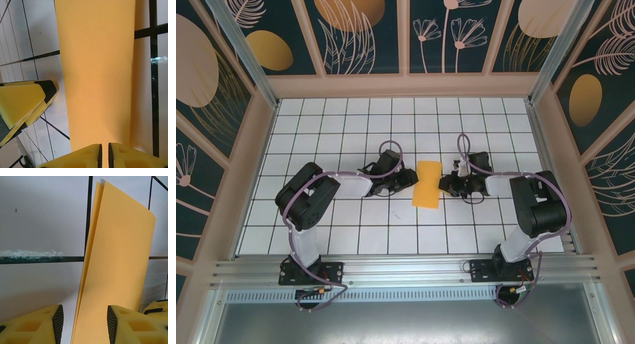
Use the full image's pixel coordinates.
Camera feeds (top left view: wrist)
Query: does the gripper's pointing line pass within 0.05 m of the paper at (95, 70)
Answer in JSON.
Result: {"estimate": true}
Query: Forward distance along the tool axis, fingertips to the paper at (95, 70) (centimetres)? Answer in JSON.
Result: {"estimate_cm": 4}
